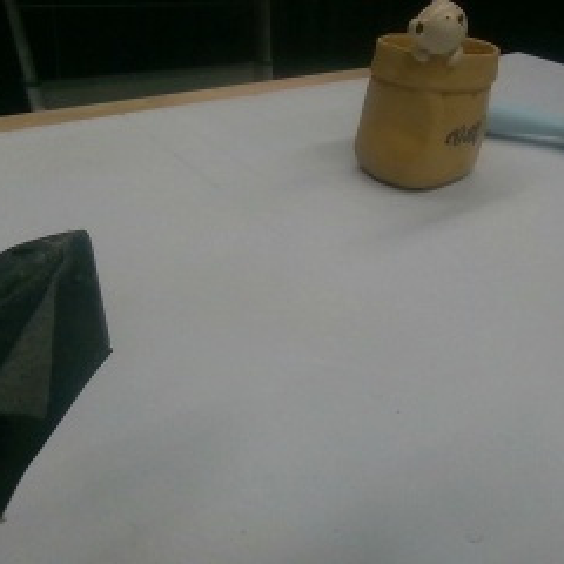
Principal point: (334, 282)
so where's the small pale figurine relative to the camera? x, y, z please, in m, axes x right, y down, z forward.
[0.052, -0.129, 0.255]
